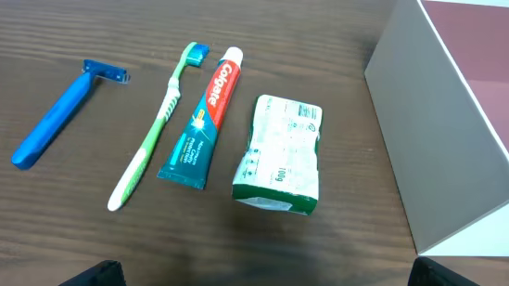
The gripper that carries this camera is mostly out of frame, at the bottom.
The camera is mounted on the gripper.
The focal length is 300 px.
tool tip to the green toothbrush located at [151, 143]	0.166 m.
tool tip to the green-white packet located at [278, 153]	0.121 m.
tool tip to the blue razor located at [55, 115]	0.218 m.
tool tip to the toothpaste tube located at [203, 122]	0.161 m.
